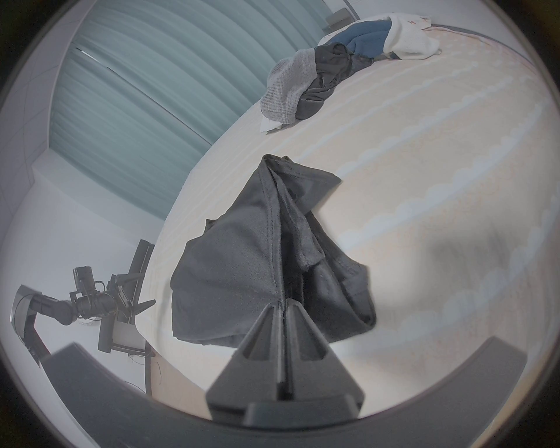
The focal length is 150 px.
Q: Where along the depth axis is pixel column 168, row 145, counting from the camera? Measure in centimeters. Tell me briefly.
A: The distance between the lens and pixel column 168, row 145 is 128.0 centimeters.
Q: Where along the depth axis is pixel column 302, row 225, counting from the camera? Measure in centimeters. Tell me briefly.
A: The distance between the lens and pixel column 302, row 225 is 12.5 centimeters.
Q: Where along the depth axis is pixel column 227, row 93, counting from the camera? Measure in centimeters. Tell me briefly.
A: The distance between the lens and pixel column 227, row 93 is 102.3 centimeters.
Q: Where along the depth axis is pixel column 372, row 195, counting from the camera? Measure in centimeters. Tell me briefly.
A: The distance between the lens and pixel column 372, row 195 is 11.9 centimeters.
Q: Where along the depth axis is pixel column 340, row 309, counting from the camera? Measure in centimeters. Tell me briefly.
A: The distance between the lens and pixel column 340, row 309 is 8.7 centimeters.
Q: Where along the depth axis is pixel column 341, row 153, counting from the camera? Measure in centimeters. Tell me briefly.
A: The distance between the lens and pixel column 341, row 153 is 16.4 centimeters.
